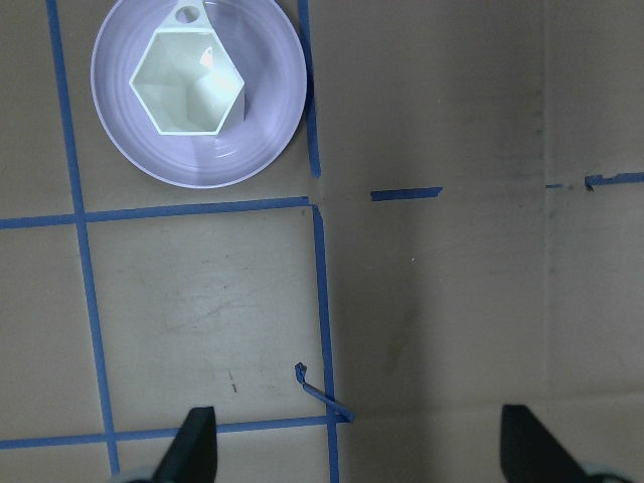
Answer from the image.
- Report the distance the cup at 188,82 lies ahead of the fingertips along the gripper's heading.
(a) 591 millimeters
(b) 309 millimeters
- (b)
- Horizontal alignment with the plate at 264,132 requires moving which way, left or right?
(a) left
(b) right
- (a)
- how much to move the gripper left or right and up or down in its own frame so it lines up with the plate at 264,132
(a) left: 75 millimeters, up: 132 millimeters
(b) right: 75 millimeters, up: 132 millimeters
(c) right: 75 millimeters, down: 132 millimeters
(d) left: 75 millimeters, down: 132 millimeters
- (a)
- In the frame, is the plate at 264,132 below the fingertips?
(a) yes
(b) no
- (b)
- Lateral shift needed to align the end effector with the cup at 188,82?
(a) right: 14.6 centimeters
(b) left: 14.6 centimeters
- (b)
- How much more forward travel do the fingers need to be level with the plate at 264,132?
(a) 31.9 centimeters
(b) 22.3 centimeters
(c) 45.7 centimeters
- (a)
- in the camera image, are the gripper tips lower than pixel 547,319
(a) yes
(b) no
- (a)
